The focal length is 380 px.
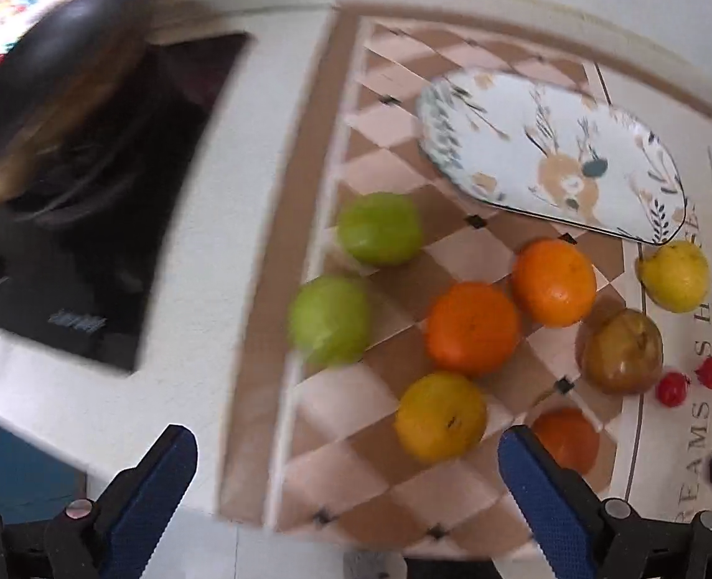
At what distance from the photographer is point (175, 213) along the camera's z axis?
0.325m

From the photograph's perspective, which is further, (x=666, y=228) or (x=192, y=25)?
(x=192, y=25)

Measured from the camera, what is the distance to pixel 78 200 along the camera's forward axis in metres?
0.287

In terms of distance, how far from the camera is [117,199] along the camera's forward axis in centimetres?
32.9

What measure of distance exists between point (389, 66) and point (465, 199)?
182mm

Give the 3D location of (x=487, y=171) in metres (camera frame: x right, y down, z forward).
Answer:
(0.115, -0.104, 0.309)

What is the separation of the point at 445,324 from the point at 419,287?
0.058m

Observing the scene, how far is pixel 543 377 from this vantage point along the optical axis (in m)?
0.266

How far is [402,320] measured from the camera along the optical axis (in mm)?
285

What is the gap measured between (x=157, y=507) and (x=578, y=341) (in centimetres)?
30.4

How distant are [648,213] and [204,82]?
1.626ft

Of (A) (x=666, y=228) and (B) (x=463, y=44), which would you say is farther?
(B) (x=463, y=44)

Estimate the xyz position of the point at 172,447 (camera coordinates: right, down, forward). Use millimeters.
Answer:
(-52, 44, 92)

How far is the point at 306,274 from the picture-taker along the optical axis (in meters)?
0.300

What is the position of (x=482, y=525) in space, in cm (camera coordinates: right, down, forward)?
(9.7, 17.6, 23.7)

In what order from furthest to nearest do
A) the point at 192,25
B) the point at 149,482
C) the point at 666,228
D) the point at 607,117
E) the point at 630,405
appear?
the point at 192,25
the point at 607,117
the point at 666,228
the point at 630,405
the point at 149,482

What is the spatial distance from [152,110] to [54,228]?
178mm

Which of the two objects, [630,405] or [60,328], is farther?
[60,328]

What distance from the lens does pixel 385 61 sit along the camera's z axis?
1.196 ft

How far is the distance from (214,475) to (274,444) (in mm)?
58

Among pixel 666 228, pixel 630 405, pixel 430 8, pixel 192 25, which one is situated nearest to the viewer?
pixel 630 405

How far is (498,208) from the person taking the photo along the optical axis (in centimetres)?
30.4

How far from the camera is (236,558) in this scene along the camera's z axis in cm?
88.3
